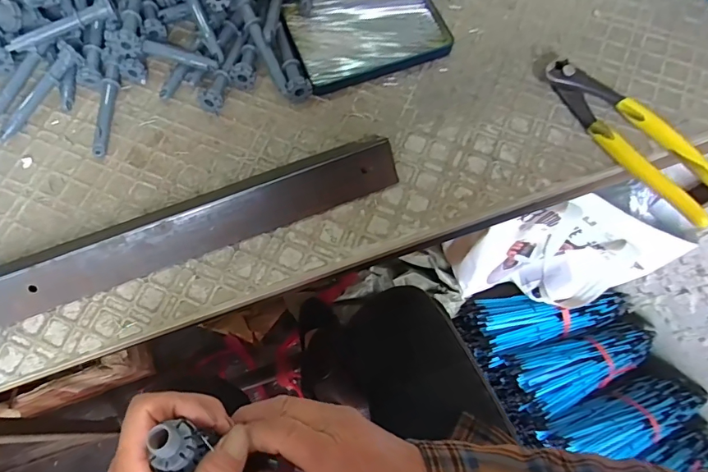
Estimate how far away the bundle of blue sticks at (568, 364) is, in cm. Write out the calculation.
Opposite edges: (496, 394), (653, 335)
Real size ≈ 33.2 cm
Size in the image = √((653 − 496)² + (394 − 335)²) = 168 px
Focal length ≈ 460 px
Depth = focal length × real size ÷ size in the image = 460 × 33.2 ÷ 168 = 90.9 cm
